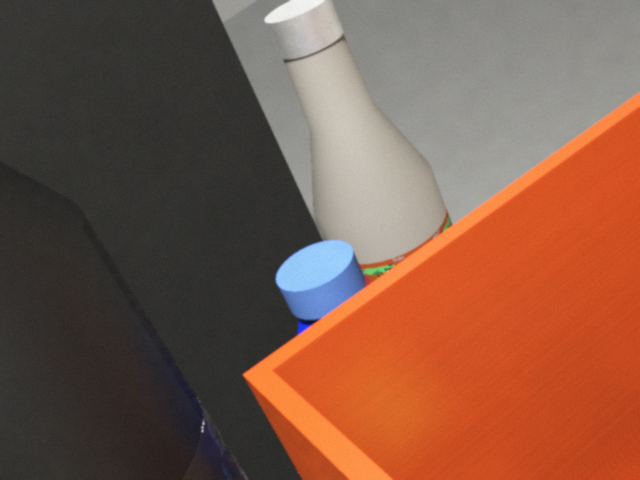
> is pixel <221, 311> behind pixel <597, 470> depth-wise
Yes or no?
yes
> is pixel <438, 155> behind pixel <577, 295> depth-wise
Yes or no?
yes
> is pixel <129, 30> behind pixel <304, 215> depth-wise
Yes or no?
no
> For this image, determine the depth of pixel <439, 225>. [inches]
15.3 inches
